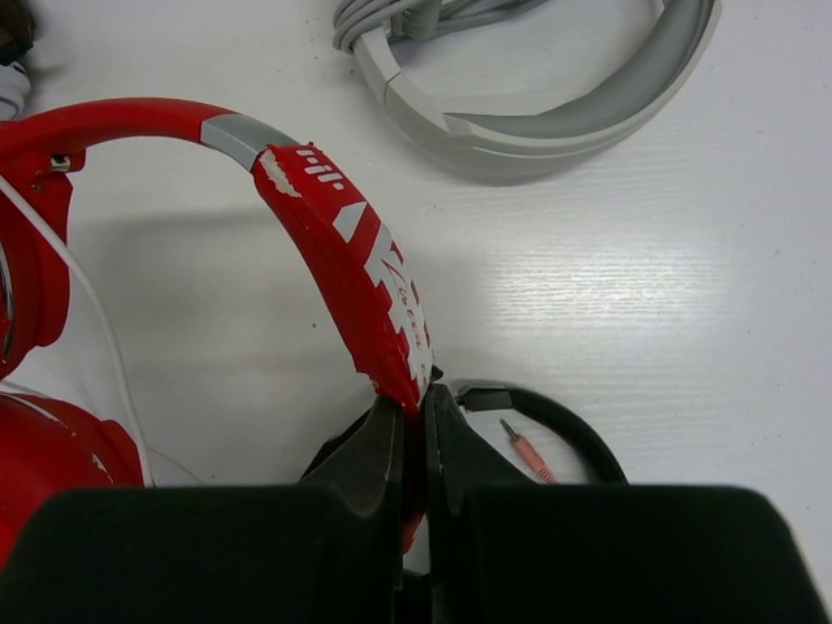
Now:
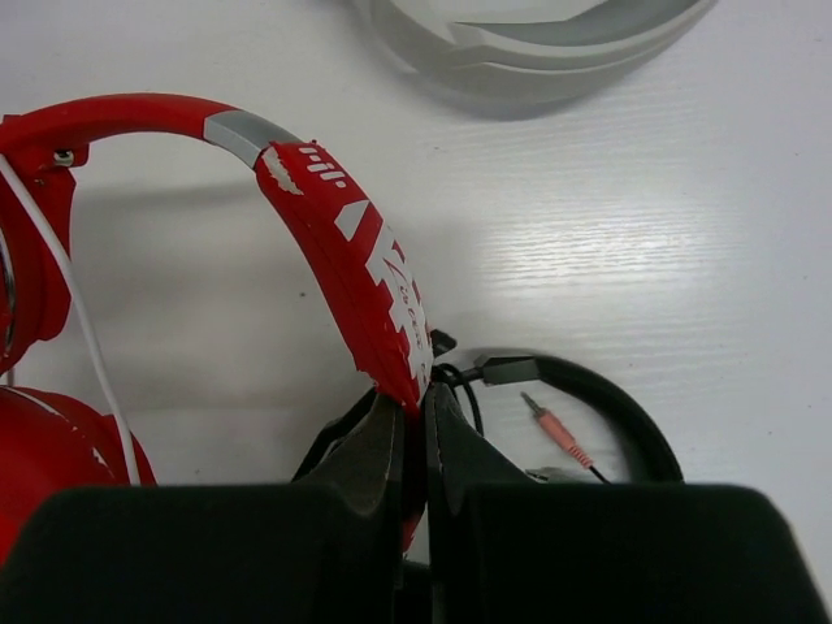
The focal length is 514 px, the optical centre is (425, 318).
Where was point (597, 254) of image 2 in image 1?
[569, 302]
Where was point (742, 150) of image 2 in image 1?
[696, 219]
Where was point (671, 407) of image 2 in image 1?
[630, 439]
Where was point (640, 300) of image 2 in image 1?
[605, 344]
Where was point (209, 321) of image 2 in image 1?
[232, 345]
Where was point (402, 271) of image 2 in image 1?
moved
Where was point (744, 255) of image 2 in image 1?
[696, 309]
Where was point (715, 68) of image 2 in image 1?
[673, 149]
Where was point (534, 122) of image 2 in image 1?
[519, 188]
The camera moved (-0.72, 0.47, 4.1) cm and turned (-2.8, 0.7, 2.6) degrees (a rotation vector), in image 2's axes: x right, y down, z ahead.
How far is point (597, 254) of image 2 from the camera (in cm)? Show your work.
Same point in image 1: (569, 302)
Lens distortion: small
Without the rotation = (569, 302) rotated by (2.8, -0.7, -2.6) degrees = (561, 271)
Parallax in x = 561 - 597 = -36 px
Pixels from centre = 561 - 425 = 136 px
Depth = (focal length * move right - pixels from centre * move ahead) / parallax = (514 * (-0.72) - 136 * 4.1) / (-36) = (-370.08 - 557.6) / (-36) = -927.68 / (-36) = 25.8 cm
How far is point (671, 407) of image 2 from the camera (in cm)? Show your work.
Same point in image 1: (630, 439)
Lens distortion: small
Without the rotation = (630, 439) rotated by (2.8, -0.7, -2.6) degrees = (625, 403)
Parallax in x = 625 - 671 = -46 px
Pixels from centre = 625 - 425 = 200 px
Depth = (focal length * move right - pixels from centre * move ahead) / parallax = (514 * (-0.72) - 200 * 4.1) / (-46) = (-370.08 - 820) / (-46) = -1190.08 / (-46) = 25.9 cm
